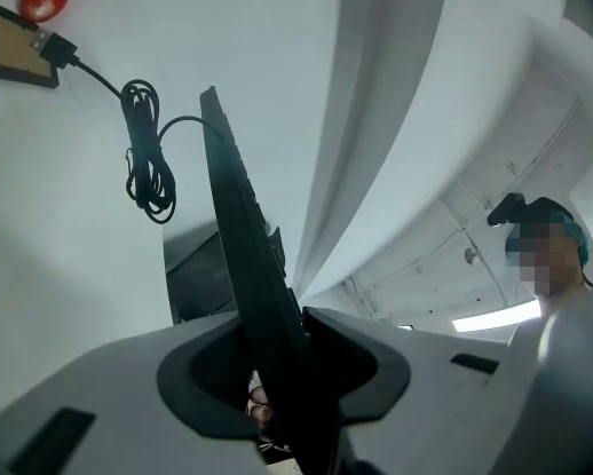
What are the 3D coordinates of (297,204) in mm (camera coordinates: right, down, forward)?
(3, -158, 810)

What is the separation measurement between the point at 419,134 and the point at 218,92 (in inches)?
28.54

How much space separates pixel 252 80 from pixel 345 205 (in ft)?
3.00

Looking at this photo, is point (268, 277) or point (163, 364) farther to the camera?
point (268, 277)

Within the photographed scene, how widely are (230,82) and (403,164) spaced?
2.403 feet

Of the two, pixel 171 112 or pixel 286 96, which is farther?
pixel 286 96

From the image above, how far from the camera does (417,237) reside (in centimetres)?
187.3

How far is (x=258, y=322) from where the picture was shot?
91 mm

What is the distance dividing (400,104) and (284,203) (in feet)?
2.05

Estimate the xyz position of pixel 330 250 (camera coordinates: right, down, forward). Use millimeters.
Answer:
(270, 102, 1378)

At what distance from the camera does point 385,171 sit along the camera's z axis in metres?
0.76

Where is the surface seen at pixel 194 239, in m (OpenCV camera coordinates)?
(-0.426, 0.014, 0.652)

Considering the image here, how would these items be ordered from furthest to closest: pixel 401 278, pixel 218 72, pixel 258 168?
pixel 401 278
pixel 258 168
pixel 218 72

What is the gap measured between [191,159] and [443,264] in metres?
2.38

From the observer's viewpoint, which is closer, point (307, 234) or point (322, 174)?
point (322, 174)

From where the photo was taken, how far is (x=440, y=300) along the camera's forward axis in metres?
1.75

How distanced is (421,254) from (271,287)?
2355mm

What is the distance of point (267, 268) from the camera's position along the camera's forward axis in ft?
0.33

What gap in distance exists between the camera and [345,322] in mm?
90

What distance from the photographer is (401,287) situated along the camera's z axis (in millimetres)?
2235

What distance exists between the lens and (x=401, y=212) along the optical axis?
1.18m

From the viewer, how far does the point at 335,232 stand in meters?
1.26

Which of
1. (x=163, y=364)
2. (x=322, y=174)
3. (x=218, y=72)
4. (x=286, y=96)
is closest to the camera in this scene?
(x=163, y=364)
